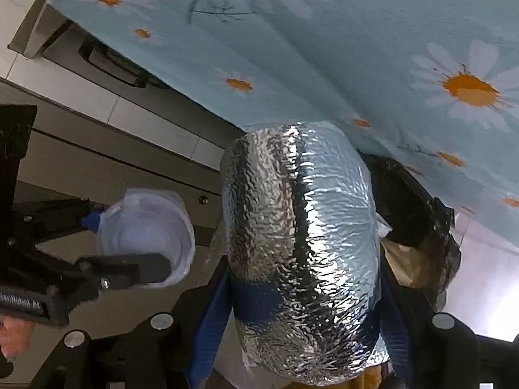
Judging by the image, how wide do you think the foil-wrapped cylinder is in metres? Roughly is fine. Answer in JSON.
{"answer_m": 0.05}

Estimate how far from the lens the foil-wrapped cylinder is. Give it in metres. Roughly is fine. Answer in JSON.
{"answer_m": 0.08}

